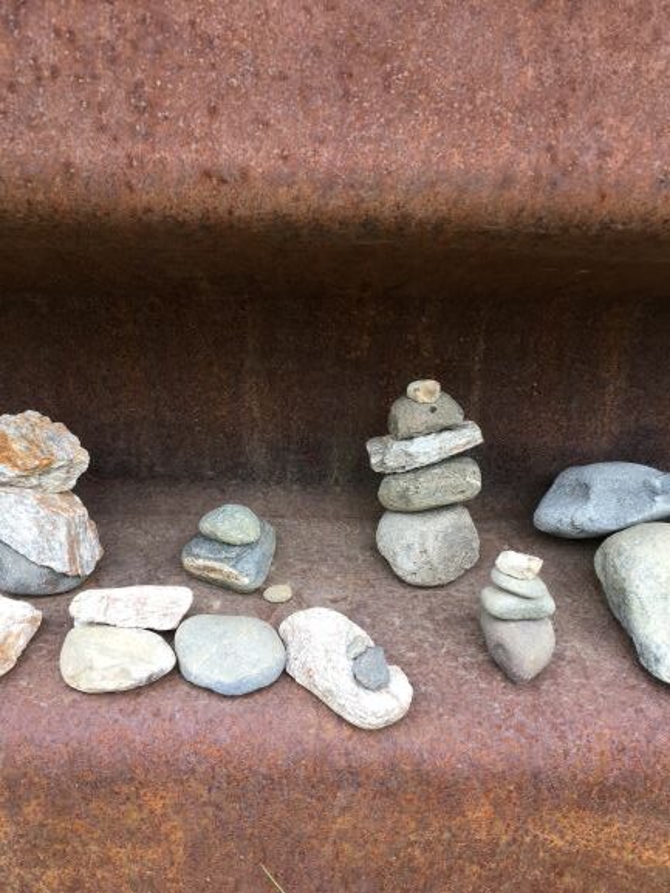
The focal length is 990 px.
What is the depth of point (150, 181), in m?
0.606
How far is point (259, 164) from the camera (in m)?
0.606
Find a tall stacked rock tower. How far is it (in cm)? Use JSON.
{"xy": [427, 486], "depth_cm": 75.6}
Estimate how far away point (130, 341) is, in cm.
84.3
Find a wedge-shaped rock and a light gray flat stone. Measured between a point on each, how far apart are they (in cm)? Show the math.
Wedge-shaped rock: pixel (335, 667), depth ≈ 64.7 cm
Light gray flat stone: pixel (113, 658), depth ≈ 65.4 cm
Offset across the image ≈ 14.6 cm
Depth offset = 65.4 - 64.7 = 0.7 cm
Straight-line distance = sqrt(offset across the image^2 + depth offset^2) = sqrt(14.6^2 + 0.7^2) = 14.6 cm
